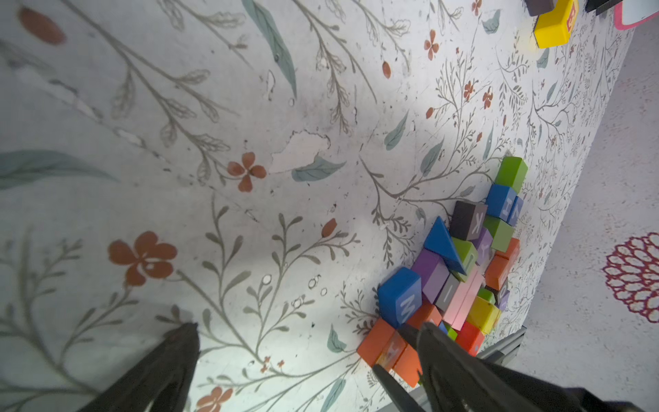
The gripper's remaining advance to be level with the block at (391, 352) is 0.042 metres.
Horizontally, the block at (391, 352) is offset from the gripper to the right.
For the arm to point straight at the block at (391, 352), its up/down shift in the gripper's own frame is 0.079 metres down.
